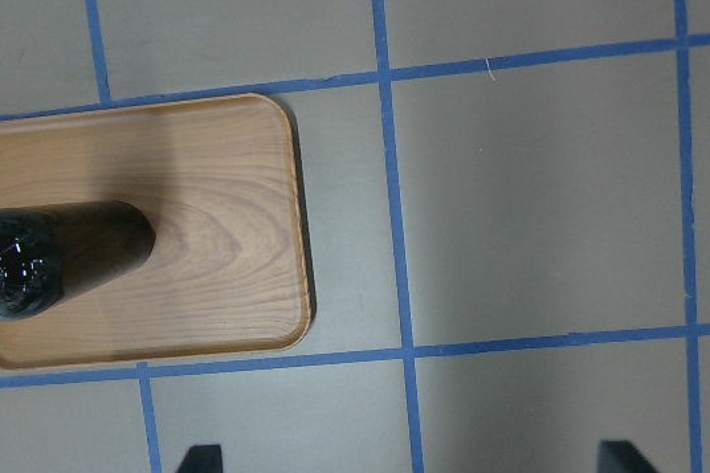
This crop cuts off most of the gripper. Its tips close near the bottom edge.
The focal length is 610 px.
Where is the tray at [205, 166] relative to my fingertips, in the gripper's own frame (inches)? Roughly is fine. 6 left, 3 up, 15 forward
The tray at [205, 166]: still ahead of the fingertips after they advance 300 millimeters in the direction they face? Yep
